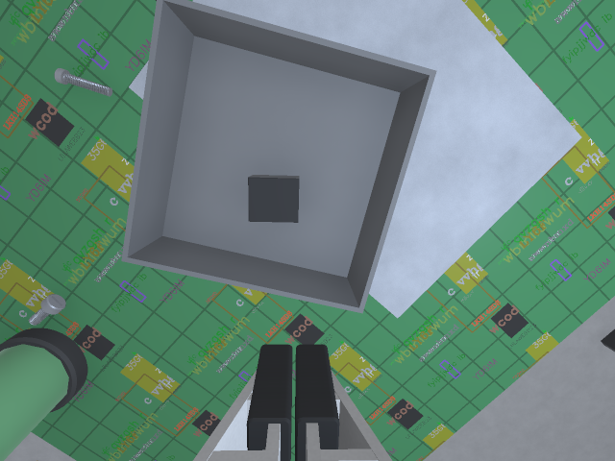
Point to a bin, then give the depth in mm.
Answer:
(269,123), 314 mm

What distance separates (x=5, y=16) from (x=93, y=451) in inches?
17.88

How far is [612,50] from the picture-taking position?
12.34 inches

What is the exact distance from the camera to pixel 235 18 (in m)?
0.231

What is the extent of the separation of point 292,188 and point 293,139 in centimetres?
5.6

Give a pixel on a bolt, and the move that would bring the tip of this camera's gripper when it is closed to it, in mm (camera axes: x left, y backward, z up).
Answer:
(81, 82), offset (194, -191, 173)

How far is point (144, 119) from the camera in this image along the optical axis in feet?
0.798

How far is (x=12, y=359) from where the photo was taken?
12.40 inches

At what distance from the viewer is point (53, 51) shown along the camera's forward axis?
30.0 centimetres

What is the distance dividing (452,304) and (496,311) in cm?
5.0

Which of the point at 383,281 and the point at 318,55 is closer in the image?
the point at 318,55

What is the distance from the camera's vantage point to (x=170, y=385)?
1.238 ft

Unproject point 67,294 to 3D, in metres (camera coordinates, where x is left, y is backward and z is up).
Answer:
(0.248, -0.350, -0.066)

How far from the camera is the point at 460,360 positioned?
381 millimetres

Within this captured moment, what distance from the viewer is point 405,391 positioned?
1.274 ft

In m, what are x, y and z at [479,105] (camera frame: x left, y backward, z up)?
(-0.162, -0.319, 0.118)

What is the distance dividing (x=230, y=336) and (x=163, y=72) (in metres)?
0.260

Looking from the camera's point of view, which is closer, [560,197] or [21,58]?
[21,58]

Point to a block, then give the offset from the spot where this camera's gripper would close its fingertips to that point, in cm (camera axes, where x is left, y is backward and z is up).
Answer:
(273, 198), offset (2.5, -18.7, 7.1)
